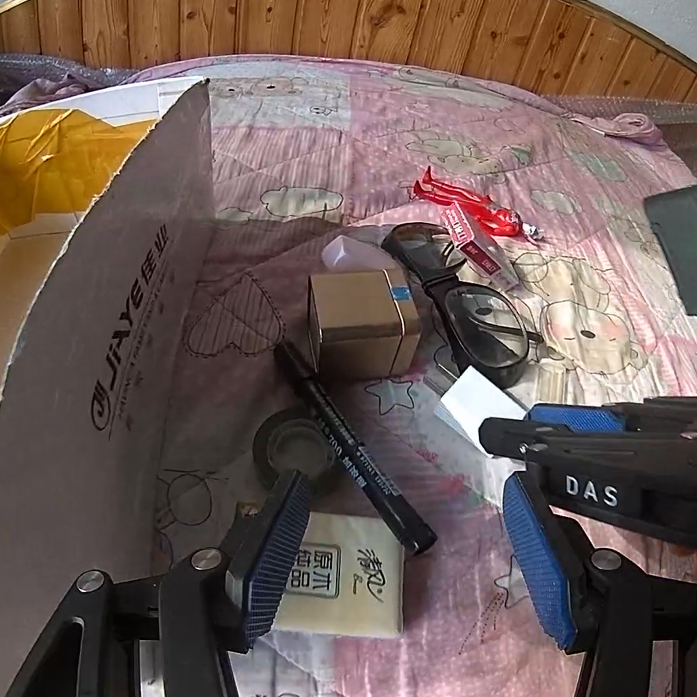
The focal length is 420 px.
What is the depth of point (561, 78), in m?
0.56
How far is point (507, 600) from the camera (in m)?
0.18
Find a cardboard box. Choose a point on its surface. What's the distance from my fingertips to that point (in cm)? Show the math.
Where the fingertips would meet: at (405, 478), depth ≈ 13.1 cm
Cardboard box: at (362, 315), depth ≈ 20.4 cm
Ahead = object depth - fingertip depth = 20.4 - 13.1 = 7.3 cm
Right of the fingertips ≈ -2.1 cm
Down from the fingertips ≈ -6.1 cm
Distance = √(ahead² + right² + down²) = √(7.3² + (-2.1)² + (-6.1)²) = 9.7 cm
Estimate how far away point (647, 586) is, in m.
0.06
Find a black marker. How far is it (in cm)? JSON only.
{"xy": [404, 520], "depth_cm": 16.3}
